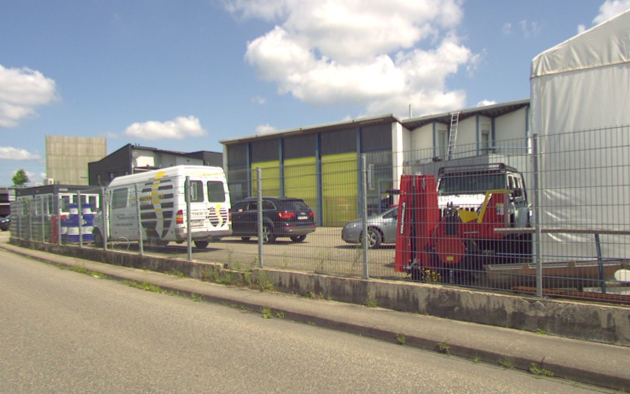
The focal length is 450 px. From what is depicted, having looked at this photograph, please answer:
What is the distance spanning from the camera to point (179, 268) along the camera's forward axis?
1046cm

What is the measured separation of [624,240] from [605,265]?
48 cm

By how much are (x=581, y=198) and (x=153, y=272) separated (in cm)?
942

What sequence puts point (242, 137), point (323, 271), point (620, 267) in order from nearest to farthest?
point (620, 267) → point (323, 271) → point (242, 137)

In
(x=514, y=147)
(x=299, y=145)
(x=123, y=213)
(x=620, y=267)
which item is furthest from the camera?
(x=299, y=145)

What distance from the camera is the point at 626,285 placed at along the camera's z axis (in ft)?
16.9

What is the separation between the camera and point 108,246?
44.7 ft

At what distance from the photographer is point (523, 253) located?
18.2 ft

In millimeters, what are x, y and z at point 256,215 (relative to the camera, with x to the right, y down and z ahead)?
(-1120, 355, 8686)

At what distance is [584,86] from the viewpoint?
215 inches

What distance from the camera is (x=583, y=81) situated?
17.9 ft

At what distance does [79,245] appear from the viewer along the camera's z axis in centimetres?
1552

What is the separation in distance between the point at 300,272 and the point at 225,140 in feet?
88.5

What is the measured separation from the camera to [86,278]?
36.9 ft

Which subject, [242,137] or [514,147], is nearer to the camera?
[514,147]

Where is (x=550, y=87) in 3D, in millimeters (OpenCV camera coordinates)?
(2969, -1347, 5686)

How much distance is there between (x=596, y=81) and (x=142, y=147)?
5124 cm

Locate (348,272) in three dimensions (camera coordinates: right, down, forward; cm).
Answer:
(57, 123, 754)

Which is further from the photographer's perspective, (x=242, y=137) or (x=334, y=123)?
(x=242, y=137)

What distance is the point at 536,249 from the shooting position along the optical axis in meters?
5.71

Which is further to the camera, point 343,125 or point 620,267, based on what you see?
point 343,125

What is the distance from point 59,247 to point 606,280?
17.5 m

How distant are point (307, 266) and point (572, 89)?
229 inches
